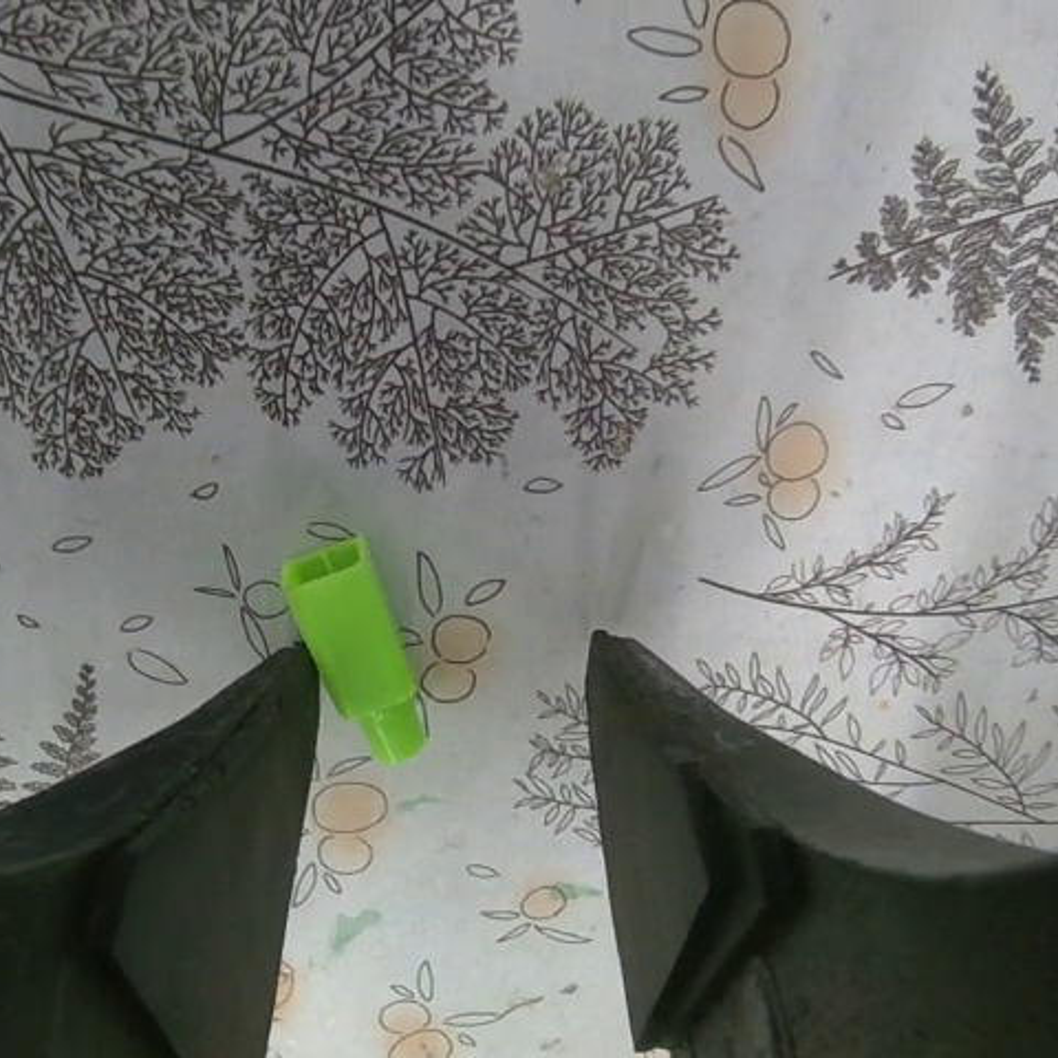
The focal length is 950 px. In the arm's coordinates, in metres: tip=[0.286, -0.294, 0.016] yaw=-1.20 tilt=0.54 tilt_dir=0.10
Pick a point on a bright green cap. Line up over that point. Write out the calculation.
Bright green cap: at (331, 583)
Going straight down, the gripper lands at: (445, 645)
Error right in the picture ≈ -0.018 m
Error up in the picture ≈ 0.015 m
Picture right, in the arm's axes = (cos(yaw), sin(yaw)) = (cos(-1.20), sin(-1.20)) = (0.362, -0.932)
Picture up, in the arm's axes = (-sin(yaw), cos(yaw)) = (0.932, 0.362)
Move = error right · picture right + error up · picture up = -0.018 · (0.362, -0.932) + 0.015 · (0.932, 0.362) = (0.007, 0.022) m
New position = tip + move = (0.286, -0.294) + (0.007, 0.022) = (0.293, -0.272) m
Length of the move = √(0.007² + 0.022²) = 0.023 m
Lined up to begin with (within 0.02 m)? 0.023 ≥ 0.02, so no
